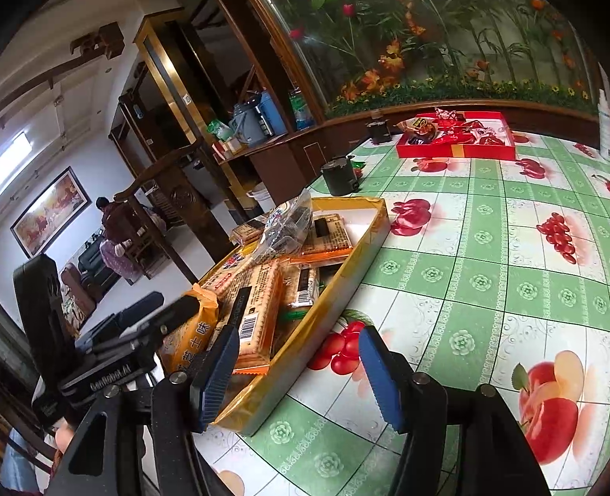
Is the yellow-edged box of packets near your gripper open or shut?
It is open, with the packets showing.

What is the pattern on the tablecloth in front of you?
Green and white checks with fruit

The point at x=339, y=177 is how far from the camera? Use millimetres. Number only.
414

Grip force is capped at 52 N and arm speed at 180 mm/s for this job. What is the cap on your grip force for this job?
Your grip force is capped at 52 N.

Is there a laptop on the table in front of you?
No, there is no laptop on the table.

